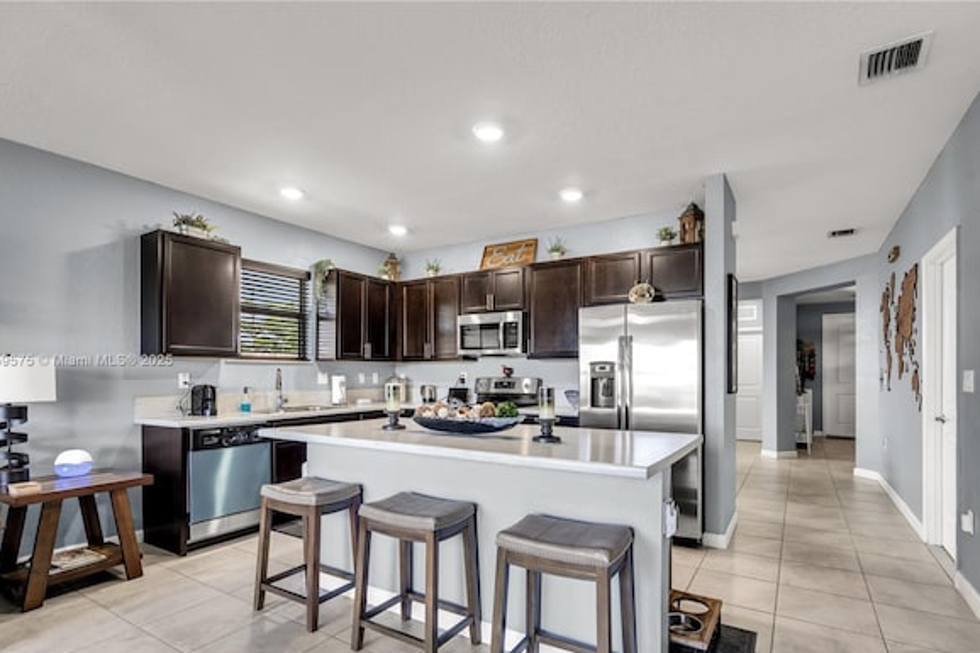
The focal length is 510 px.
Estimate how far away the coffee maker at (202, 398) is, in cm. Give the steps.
Endpoints: (203, 383), (203, 416)
Real span ~ 25.6 cm
Span in pixels = 416 - 383 = 33 px
Distance = focal length * real span / span in pixels = 510 * 25.6 / 33 = 395.6 cm
